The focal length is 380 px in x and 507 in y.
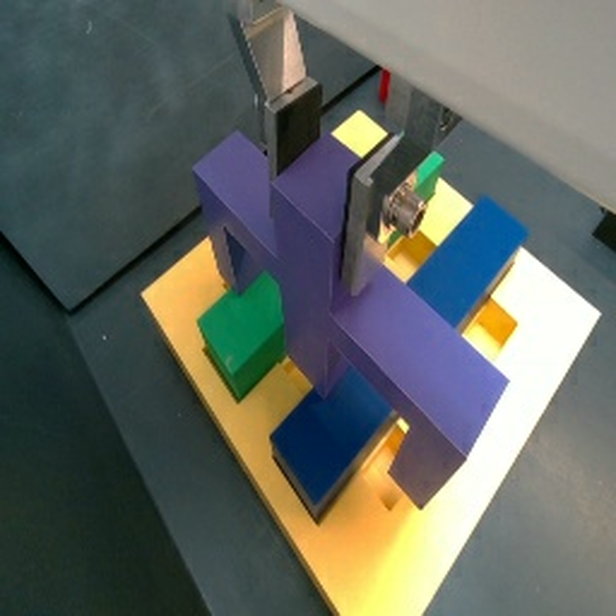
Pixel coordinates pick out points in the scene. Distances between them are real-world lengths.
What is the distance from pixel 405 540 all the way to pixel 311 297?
121 mm

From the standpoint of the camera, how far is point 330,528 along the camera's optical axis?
208 mm

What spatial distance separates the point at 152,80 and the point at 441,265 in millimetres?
277

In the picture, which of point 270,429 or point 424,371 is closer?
point 424,371

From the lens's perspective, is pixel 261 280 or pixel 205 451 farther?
pixel 205 451

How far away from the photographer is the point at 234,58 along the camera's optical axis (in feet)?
1.22

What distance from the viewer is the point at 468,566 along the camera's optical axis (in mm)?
244

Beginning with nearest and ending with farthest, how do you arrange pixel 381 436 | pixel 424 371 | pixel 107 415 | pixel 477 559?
pixel 424 371 → pixel 381 436 → pixel 477 559 → pixel 107 415

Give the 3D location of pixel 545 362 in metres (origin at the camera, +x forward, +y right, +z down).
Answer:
(0.245, 0.160, 0.025)

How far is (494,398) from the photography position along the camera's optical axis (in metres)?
0.14

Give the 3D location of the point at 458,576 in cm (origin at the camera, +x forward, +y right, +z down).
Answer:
(24.2, 10.2, 12.9)

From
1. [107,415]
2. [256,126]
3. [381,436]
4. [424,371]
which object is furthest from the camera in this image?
[256,126]

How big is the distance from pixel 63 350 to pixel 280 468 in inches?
7.55

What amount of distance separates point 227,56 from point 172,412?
25.9 cm

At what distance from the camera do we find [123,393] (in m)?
0.30

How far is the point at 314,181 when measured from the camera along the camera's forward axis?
0.450ft

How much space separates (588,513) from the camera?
25.6 centimetres

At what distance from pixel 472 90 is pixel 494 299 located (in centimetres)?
22.7

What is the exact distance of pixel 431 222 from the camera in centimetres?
29.4

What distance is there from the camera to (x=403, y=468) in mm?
173

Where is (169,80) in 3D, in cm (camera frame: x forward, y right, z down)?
(34.3, -12.0, -15.8)

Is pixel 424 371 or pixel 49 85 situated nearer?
pixel 424 371

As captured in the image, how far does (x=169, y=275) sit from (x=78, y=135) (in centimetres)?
13.1
